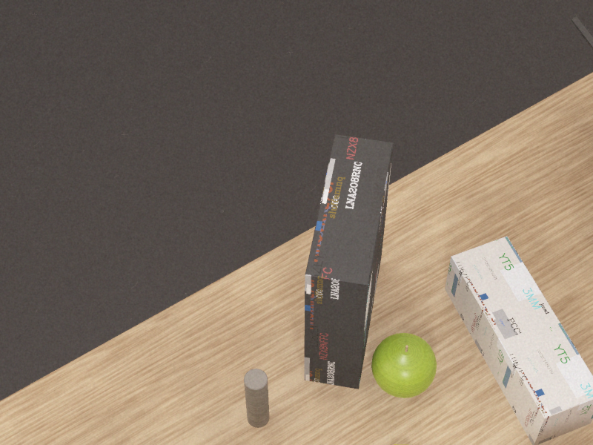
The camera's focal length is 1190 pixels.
the spot at x=182, y=121 ↔ the box at x=521, y=340 distance: 1.27 meters
more distant of the spot at x=408, y=7 / the cylinder at x=256, y=397: the spot at x=408, y=7
the spot at x=438, y=55 camera range: 2.43 meters
camera range to the spot at x=390, y=276: 1.32 meters
depth of the box at x=521, y=340: 1.20 meters
